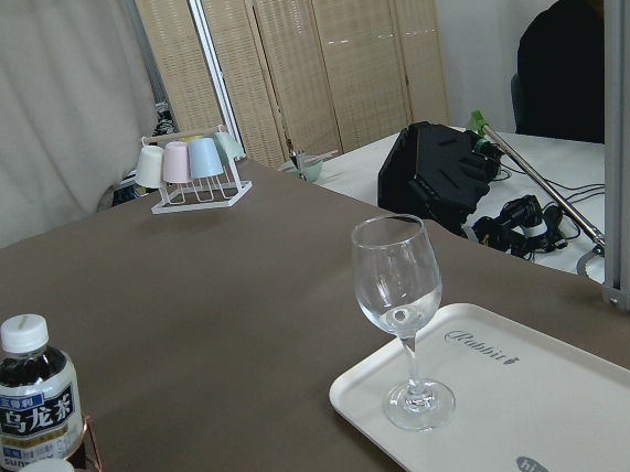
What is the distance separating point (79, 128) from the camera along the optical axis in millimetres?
1838

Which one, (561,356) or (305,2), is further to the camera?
(305,2)

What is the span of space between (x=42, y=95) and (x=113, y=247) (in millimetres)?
970

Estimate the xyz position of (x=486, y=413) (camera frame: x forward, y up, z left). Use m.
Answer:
(0.489, -0.169, -0.163)

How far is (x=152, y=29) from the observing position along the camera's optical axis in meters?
1.818

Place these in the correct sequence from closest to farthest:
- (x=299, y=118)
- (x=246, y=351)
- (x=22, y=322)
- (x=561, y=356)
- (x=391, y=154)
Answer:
(x=22, y=322), (x=561, y=356), (x=246, y=351), (x=391, y=154), (x=299, y=118)

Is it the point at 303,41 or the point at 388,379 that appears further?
the point at 303,41

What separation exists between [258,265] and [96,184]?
126.8cm

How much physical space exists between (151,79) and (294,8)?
64.3 centimetres

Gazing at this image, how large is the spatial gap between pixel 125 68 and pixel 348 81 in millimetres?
957

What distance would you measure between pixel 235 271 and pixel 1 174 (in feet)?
4.429

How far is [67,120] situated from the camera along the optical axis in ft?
5.971

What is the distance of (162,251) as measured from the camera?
3.412 feet

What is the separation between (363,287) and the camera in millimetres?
441

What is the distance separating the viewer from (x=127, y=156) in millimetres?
1940

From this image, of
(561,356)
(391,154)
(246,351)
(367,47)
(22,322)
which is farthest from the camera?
(367,47)

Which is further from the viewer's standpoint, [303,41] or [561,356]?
[303,41]

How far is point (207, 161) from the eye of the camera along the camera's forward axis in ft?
3.815

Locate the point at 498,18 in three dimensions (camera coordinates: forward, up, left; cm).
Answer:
(279.0, 119.6, -100.4)

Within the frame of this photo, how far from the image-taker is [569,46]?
1381 mm

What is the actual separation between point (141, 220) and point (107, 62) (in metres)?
0.911

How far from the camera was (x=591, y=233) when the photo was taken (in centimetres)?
88.3

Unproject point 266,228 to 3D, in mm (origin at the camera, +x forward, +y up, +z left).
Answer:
(1023, 14, 98)
